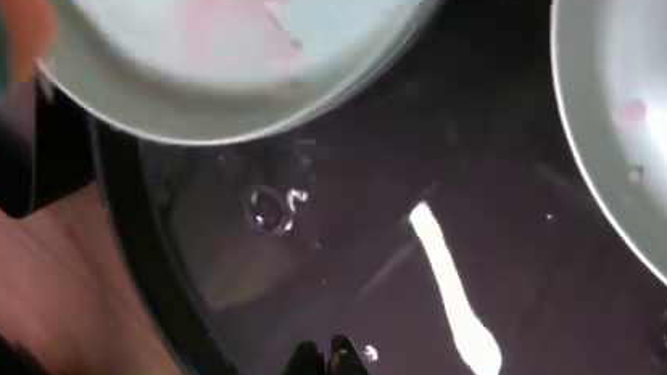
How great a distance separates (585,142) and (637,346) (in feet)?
0.24

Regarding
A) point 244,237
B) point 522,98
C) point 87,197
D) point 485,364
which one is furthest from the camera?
point 87,197

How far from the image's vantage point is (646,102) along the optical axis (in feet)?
0.50

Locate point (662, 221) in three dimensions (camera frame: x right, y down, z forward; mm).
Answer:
(97, 10, 157)

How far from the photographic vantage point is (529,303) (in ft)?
0.62

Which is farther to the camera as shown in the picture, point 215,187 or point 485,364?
point 215,187

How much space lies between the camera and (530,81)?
0.17 metres

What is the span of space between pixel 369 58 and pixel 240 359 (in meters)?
0.17

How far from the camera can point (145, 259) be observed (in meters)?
0.28

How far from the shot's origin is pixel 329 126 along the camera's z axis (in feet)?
0.69

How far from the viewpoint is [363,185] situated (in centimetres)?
21.0

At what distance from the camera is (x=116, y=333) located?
331 millimetres

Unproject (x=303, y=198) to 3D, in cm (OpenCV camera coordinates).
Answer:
(-1.3, 0.5, 22.6)

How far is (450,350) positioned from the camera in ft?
0.69

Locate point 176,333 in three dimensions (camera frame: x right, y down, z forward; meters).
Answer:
(-0.085, 0.079, 0.277)

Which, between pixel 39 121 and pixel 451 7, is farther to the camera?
pixel 39 121

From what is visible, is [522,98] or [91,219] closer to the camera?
[522,98]

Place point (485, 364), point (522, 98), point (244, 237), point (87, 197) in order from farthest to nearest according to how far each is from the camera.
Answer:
point (87, 197)
point (244, 237)
point (485, 364)
point (522, 98)

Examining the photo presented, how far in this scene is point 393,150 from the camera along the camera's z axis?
0.20 metres

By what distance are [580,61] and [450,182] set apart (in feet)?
0.19

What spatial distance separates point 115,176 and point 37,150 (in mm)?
40

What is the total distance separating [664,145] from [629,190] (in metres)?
0.02

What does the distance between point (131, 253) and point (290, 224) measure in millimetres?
99
